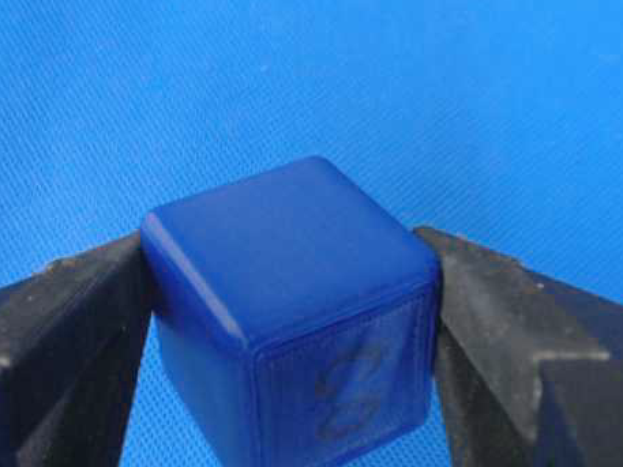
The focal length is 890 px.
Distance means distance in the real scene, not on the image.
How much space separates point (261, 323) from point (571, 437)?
0.044 m

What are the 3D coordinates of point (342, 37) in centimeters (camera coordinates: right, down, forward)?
(0.8, -5.0, 22.3)

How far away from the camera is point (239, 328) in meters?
0.115

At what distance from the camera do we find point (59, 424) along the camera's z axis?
0.402 ft

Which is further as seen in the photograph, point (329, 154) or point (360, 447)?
point (329, 154)

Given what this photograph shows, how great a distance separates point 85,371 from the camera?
0.128 m

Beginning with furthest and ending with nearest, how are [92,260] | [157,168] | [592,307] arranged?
[157,168]
[92,260]
[592,307]

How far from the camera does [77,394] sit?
125mm

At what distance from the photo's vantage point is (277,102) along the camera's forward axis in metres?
0.218

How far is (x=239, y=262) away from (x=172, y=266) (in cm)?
1.0

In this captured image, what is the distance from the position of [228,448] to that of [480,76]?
0.420 feet

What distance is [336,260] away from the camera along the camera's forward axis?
4.98 inches

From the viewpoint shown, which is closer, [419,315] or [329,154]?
[419,315]

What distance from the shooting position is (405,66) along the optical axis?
0.732ft

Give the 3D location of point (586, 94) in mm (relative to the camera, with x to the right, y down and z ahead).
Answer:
(70, -35, 226)

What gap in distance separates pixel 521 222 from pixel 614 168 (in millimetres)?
28

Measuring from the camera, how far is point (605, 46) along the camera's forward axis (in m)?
0.229

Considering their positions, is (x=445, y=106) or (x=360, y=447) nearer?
(x=360, y=447)

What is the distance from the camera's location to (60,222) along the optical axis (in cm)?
20.6

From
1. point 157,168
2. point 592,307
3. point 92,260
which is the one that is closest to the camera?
point 592,307

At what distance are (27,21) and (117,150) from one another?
1.61 inches

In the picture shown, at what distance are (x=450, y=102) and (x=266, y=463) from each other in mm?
121

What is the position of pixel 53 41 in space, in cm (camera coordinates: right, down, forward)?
(-6.4, -4.7, 21.6)
